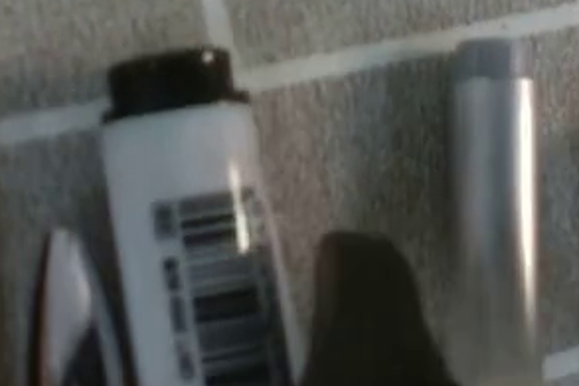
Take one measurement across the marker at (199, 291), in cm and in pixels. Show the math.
True size: about 1.7 cm
Endpoints: (126, 302), (286, 278)
Size in pixels = sqrt((286 - 126)^2 + (302 - 278)^2) = 162 px
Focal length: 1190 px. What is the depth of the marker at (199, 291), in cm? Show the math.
Depth = focal length * true size / size in pixels = 1190 * 1.7 / 162 = 12.5 cm
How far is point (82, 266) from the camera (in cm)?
12.3
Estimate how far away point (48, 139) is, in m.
0.128
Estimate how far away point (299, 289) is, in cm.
13.3
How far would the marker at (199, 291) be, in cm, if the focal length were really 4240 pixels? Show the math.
Depth = focal length * true size / size in pixels = 4240 * 1.7 / 162 = 44.5 cm
